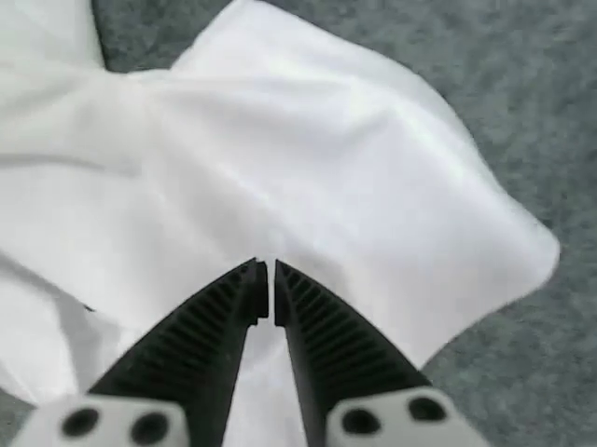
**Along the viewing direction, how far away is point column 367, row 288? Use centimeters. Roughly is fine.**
Around 15 cm.

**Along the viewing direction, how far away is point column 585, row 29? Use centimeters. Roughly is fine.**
Around 12 cm.

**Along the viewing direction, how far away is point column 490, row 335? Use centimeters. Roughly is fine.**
Around 17 cm.

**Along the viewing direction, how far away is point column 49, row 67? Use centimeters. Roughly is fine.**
Around 12 cm.

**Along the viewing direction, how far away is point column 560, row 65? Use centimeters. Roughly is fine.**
Around 12 cm.

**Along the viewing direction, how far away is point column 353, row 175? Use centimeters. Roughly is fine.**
Around 14 cm.

